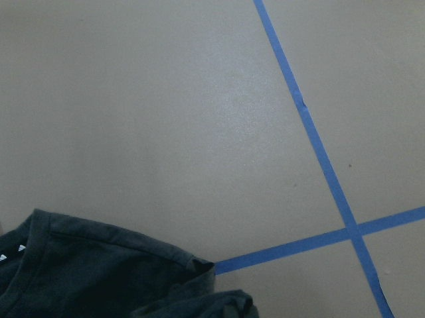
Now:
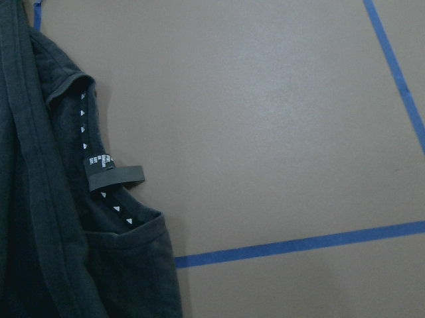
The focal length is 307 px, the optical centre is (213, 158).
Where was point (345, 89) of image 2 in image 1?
[246, 108]
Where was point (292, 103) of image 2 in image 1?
[196, 125]
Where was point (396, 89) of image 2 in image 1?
[293, 105]
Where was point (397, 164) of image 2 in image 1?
[296, 178]
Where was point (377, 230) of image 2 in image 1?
[279, 246]
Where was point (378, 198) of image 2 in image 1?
[280, 213]
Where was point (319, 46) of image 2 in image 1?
[221, 68]
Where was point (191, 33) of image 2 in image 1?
[96, 62]
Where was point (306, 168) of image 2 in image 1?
[210, 190]
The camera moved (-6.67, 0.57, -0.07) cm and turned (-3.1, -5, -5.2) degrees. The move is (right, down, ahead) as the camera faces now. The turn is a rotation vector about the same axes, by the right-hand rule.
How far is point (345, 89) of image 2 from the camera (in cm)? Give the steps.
Same point in image 1: (246, 108)
Lens distortion: small
Corrected for the turn = (246, 108) rotated by (3.1, 5, 5.2) degrees = (279, 94)
Shift in x = 279 − 345 = -66 px
Pixels from centre = 279 − 213 = 66 px
Depth = (focal length × move right − pixels from centre × move ahead) / shift = (307 × (-6.67) − 66 × (-0.07)) / (-66) = (-2047.69 − (-4.62)) / (-66) = -2043.07 / (-66) = 31.0 cm
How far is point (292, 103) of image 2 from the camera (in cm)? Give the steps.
Same point in image 1: (196, 125)
Lens distortion: small
Corrected for the turn = (196, 125) rotated by (3.1, 5, 5.2) degrees = (227, 108)
Shift in x = 227 − 292 = -65 px
Pixels from centre = 227 − 213 = 14 px
Depth = (focal length × move right − pixels from centre × move ahead) / shift = (307 × (-6.67) − 14 × (-0.07)) / (-65) = (-2047.69 − (-0.98)) / (-65) = -2046.71 / (-65) = 31.5 cm
